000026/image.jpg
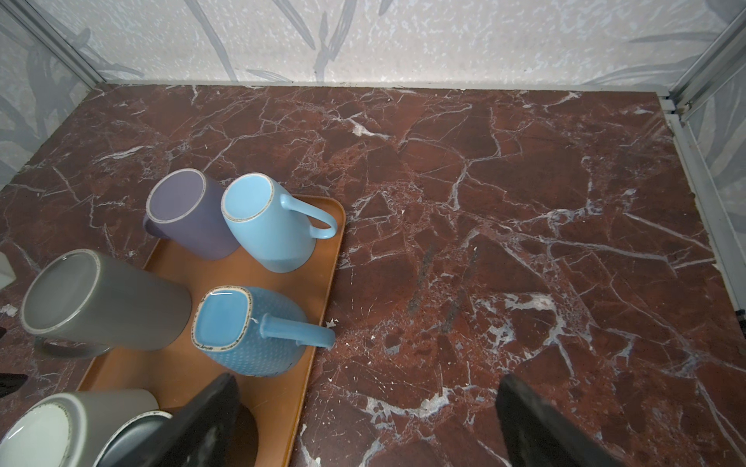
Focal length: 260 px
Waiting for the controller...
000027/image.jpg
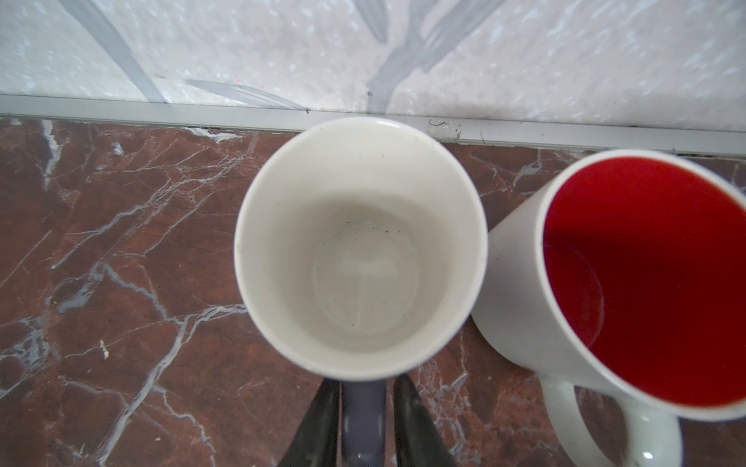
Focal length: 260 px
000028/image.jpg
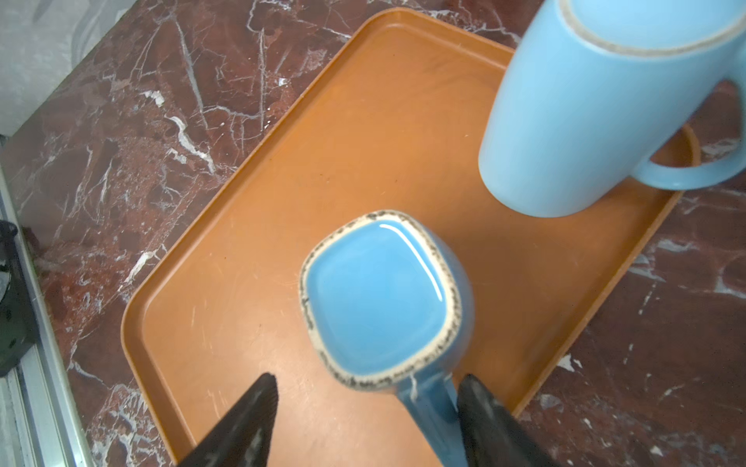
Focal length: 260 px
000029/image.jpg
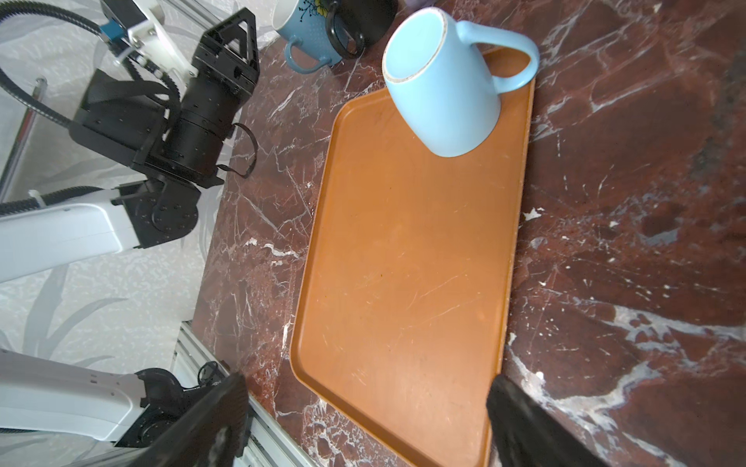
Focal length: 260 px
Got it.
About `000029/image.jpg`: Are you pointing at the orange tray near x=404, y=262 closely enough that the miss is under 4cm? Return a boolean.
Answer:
false
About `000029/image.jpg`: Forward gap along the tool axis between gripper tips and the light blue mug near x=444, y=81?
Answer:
approx. 16.6cm
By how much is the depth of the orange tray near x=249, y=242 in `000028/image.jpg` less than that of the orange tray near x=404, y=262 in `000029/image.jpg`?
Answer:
6.2cm
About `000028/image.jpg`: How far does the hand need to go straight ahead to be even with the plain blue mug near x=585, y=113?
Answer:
approx. 4.9cm
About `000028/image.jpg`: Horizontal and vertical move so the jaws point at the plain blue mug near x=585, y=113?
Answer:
8.9cm right, then 8.1cm up
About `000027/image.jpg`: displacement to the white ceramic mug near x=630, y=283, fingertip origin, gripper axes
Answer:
14.4cm right, then 0.3cm up, then 5.1cm forward
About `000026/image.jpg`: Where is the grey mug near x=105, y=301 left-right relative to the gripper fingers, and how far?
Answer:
23.8cm left
